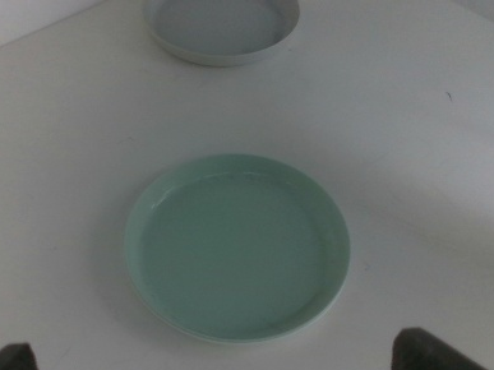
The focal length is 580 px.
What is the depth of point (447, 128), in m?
0.593
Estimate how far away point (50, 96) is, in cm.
63.2
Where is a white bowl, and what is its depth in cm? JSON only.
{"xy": [216, 32], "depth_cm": 71.4}
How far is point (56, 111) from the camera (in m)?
0.617
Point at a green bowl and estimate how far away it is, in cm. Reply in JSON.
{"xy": [238, 243], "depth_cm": 48.7}
